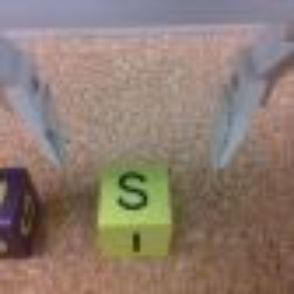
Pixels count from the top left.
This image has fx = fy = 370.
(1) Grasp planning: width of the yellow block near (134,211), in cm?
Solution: 3.2cm
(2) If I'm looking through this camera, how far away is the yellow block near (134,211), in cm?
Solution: 17.1cm
